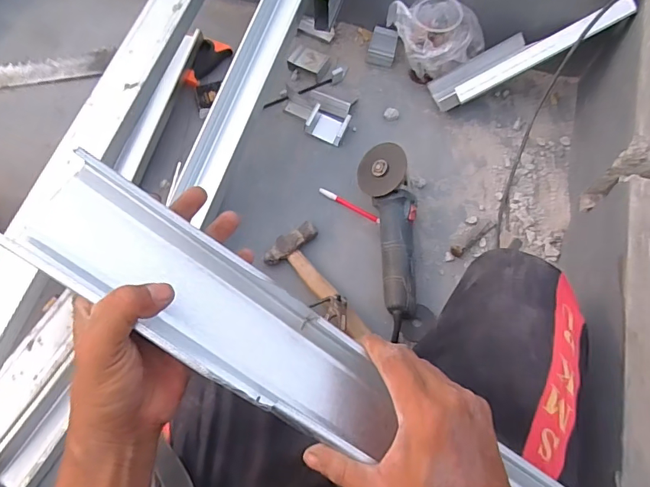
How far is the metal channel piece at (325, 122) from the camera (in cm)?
90.2
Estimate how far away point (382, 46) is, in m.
0.95
